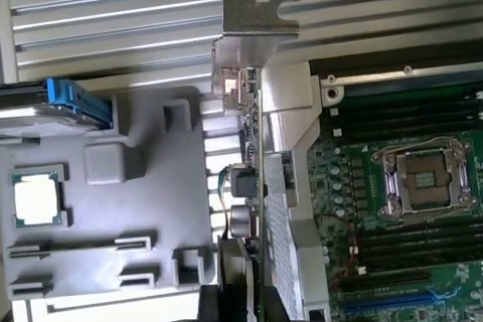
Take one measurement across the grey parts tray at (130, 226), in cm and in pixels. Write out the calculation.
True size ~ 21.6 cm
Edge pixels: (0, 204), (206, 185)
Apparent size = sqrt((206 - 0)**2 + (204 - 185)**2) = 207 px
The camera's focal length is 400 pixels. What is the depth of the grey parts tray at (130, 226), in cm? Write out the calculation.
Depth = focal length * true size / apparent size = 400 * 21.6 / 207 = 41.7 cm
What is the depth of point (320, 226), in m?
0.399
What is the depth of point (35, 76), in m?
0.426
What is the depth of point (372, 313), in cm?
39.5
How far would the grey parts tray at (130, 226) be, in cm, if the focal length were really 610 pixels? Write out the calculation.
Depth = focal length * true size / apparent size = 610 * 21.6 / 207 = 63.7 cm
